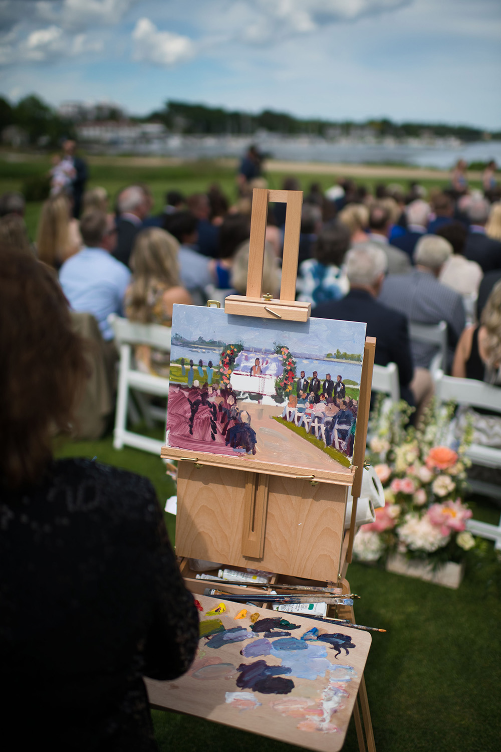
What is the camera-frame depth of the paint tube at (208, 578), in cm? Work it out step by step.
Edge pixels: (195, 576), (224, 580)
Physical size parallel to the image plane ≈ 8.8 cm
Size in pixels = √((224 − 195)² + (580 − 576)²) = 29 px
Focal length ≈ 590 px
Depth = focal length × physical size / size in pixels = 590 × 8.8 / 29 = 179.0 cm
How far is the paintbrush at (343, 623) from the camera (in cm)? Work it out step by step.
Edge pixels: (289, 612), (385, 632)
Physical size parallel to the image plane ≈ 26.0 cm
Size in pixels = √((385 − 289)² + (632 − 612)²) = 98 px
Depth = focal length × physical size / size in pixels = 590 × 26.0 / 98 = 156.5 cm
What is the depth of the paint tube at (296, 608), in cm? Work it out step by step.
Edge pixels: (273, 609), (326, 609)
Physical size parallel to the image plane ≈ 15.0 cm
Size in pixels = 326 − 273 = 53 px
Depth = focal length × physical size / size in pixels = 590 × 15.0 / 53 = 167.0 cm
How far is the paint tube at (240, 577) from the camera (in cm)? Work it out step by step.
Edge pixels: (218, 572), (268, 582)
Physical size parallel to the image plane ≈ 15.4 cm
Size in pixels = √((268 − 218)² + (582 − 572)²) = 51 px
Depth = focal length × physical size / size in pixels = 590 × 15.4 / 51 = 178.2 cm
